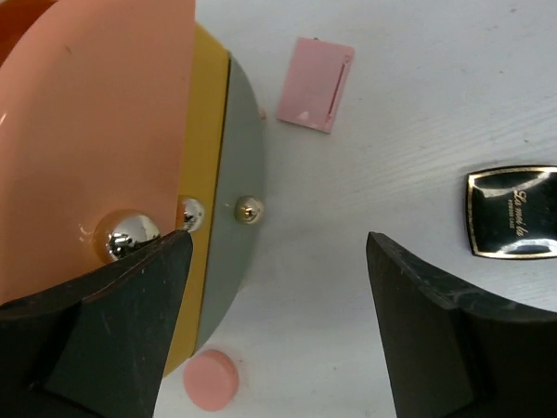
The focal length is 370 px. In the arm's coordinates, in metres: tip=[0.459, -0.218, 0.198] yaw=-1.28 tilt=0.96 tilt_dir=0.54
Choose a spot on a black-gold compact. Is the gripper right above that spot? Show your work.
Black-gold compact: pixel (518, 206)
Spot straight below the gripper: (353, 225)
Offset right in the picture ≈ 0.120 m
Offset up in the picture ≈ 0.015 m
Picture right, in the arm's axes = (cos(yaw), sin(yaw)) = (cos(-1.28), sin(-1.28)) = (0.287, -0.958)
Picture up, in the arm's axes = (-sin(yaw), cos(yaw)) = (0.958, 0.287)
Move = offset right × picture right + offset up × picture up = 0.120 × (0.287, -0.958) + 0.015 × (0.958, 0.287) = (0.049, -0.111) m
New position = tip + move = (0.459, -0.218) + (0.049, -0.111) = (0.508, -0.329) m
Distance to move = √(0.049² + (-0.111)²) = 0.121 m
Lined up (within 0.02 m)? 0.121 ≥ 0.02, so no
